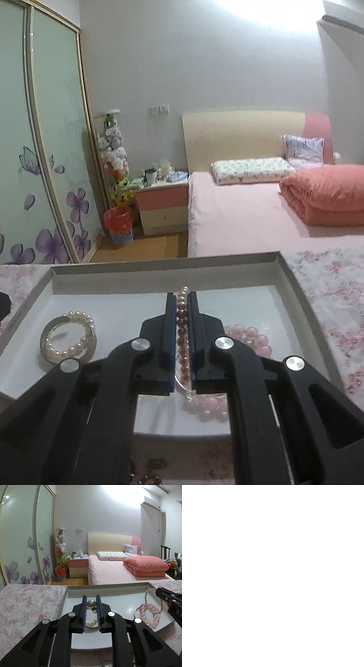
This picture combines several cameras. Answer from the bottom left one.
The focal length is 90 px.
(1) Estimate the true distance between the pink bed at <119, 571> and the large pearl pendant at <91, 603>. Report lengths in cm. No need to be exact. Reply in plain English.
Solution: Just about 120 cm.
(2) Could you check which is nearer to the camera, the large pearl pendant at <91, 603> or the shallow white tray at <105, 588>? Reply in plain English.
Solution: The large pearl pendant is closer.
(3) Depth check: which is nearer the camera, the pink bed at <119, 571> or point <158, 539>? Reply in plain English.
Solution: The pink bed at <119, 571>, it seems.
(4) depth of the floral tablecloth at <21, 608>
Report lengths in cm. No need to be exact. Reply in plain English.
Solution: I'd estimate 21 cm.
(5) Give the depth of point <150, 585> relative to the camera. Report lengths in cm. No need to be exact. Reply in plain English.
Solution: About 29 cm from the camera.
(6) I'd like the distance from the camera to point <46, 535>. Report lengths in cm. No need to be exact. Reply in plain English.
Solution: Estimated at 154 cm.
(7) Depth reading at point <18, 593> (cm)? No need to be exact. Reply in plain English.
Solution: Point <18, 593> sits about 28 cm away.
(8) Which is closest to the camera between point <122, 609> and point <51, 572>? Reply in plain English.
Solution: Looks like point <122, 609>.
